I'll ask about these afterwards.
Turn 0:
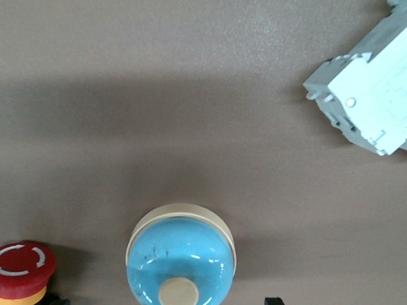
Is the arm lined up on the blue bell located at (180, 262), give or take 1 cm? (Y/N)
N
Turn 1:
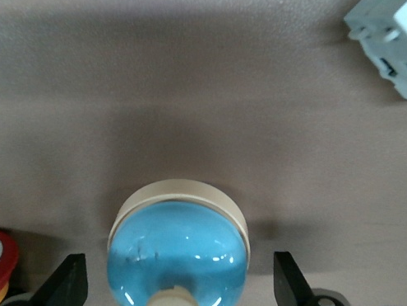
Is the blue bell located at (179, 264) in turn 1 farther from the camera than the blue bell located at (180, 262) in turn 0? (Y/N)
N
